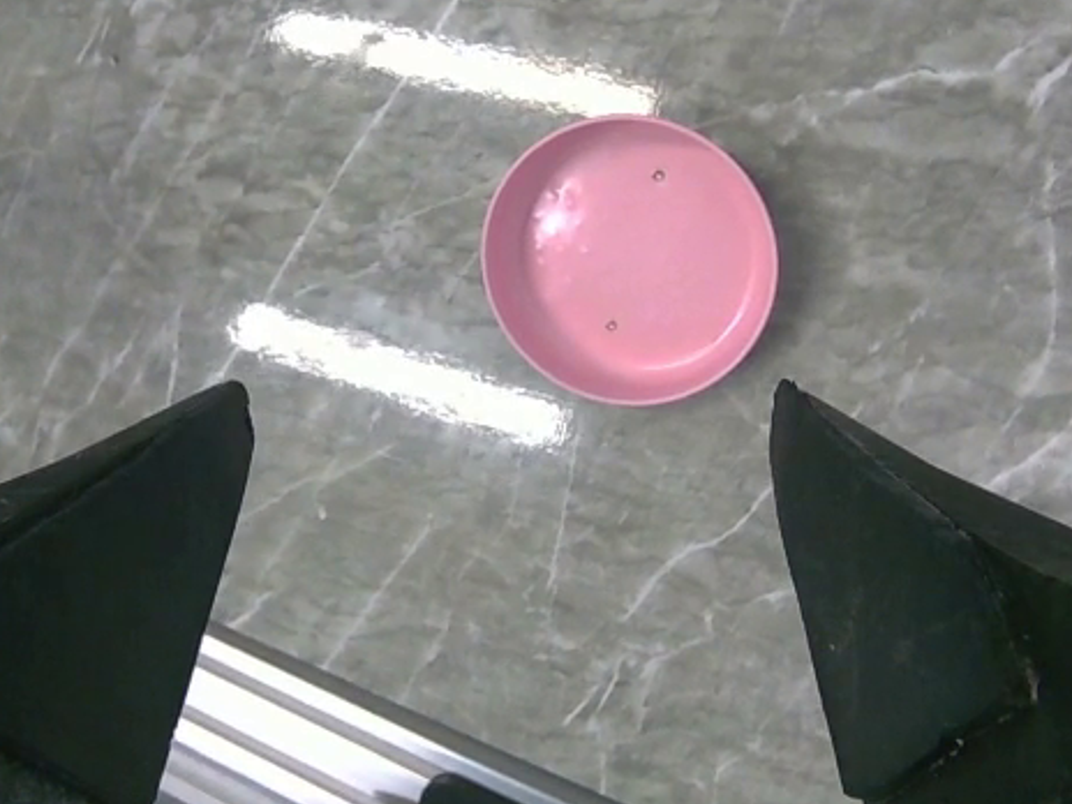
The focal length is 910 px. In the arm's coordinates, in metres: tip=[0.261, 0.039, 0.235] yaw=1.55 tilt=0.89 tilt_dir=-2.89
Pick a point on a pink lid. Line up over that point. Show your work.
Pink lid: pixel (629, 257)
Going straight down, the gripper lands at: (709, 324)
Gap right in the image ≈ -0.032 m
Gap up in the image ≈ 0.026 m
Image right, in the arm's axes = (cos(yaw), sin(yaw)) = (cos(1.55), sin(1.55)) = (0.021, 1.000)
Image up, in the arm's axes = (-sin(yaw), cos(yaw)) = (-1.000, 0.021)
Move = gap right × image right + gap up × image up = -0.032 × (0.021, 1.000) + 0.026 × (-1.000, 0.021) = (-0.027, -0.031) m
Goal = tip + move = (0.261, 0.039) + (-0.027, -0.031) = (0.234, 0.008) m
Distance to move = √((-0.027)² + (-0.031)²) = 0.041 m
Lined up before moving (within 0.02 m)? 0.041 ≥ 0.02, so no
